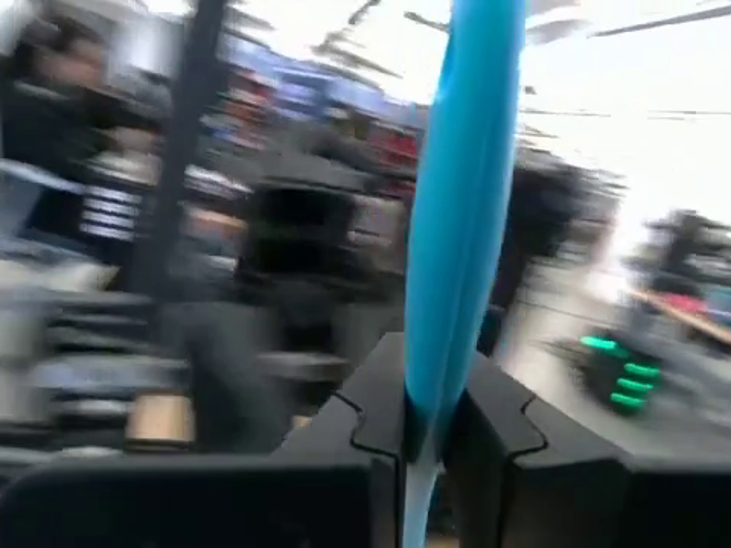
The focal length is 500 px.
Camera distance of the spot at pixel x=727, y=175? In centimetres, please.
347 cm
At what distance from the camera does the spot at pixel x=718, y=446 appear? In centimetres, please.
305 cm
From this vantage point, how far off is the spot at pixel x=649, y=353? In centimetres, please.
326 cm
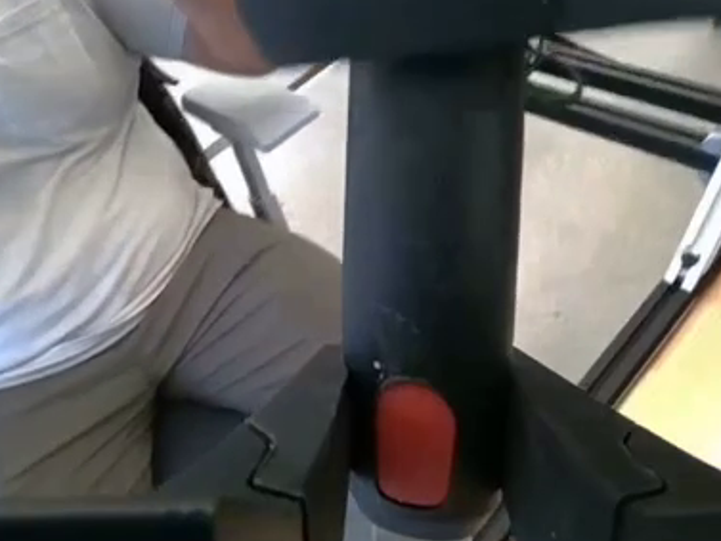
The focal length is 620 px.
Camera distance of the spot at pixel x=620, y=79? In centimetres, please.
53 cm
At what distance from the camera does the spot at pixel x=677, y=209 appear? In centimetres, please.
148 cm
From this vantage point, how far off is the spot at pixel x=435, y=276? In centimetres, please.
8 cm
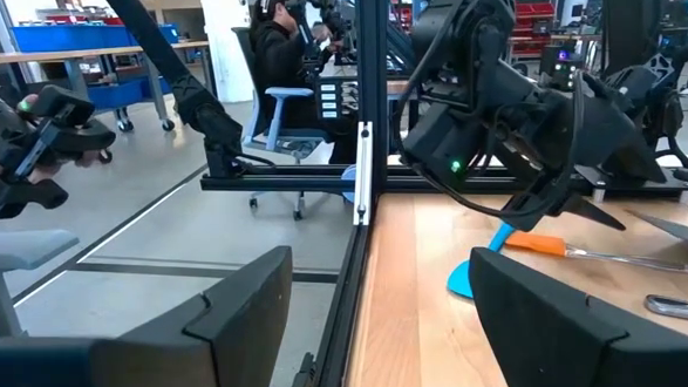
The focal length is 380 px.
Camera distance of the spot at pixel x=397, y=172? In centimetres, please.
60 cm
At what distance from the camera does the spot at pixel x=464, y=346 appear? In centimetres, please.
29 cm
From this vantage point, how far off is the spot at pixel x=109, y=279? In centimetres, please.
184 cm
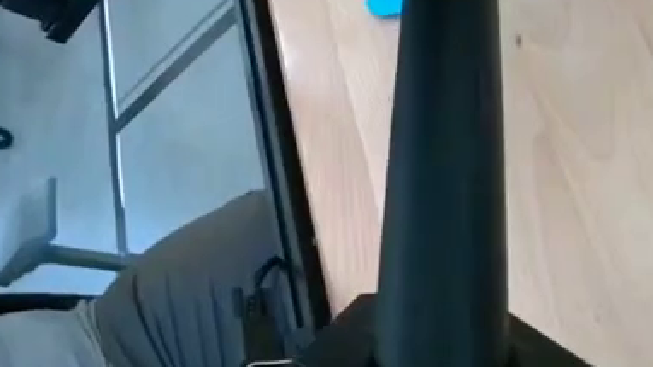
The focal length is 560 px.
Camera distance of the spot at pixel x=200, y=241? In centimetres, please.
74 cm
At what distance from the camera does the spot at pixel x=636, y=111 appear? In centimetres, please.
21 cm
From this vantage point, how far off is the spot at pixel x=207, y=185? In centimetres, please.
185 cm
